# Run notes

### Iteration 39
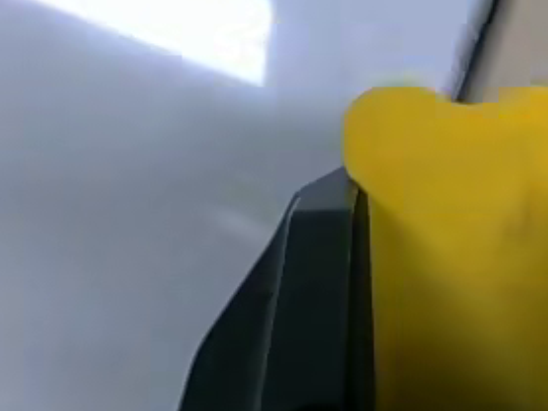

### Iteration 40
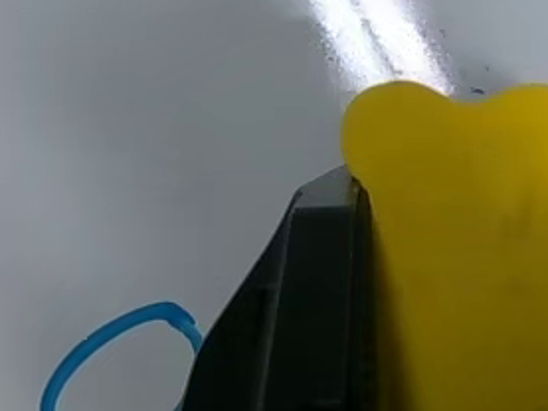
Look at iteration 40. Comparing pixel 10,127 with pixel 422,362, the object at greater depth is pixel 10,127.
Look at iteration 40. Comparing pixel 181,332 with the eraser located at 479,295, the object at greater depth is pixel 181,332.
